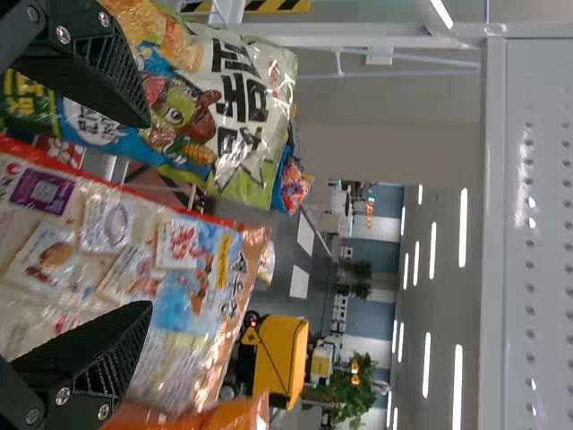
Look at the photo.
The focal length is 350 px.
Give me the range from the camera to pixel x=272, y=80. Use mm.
about 325 mm
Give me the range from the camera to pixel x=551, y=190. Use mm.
about 262 mm
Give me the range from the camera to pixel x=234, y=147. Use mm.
about 297 mm
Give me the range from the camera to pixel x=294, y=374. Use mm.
about 3026 mm
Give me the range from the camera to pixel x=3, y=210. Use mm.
about 211 mm
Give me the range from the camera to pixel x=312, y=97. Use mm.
about 1599 mm
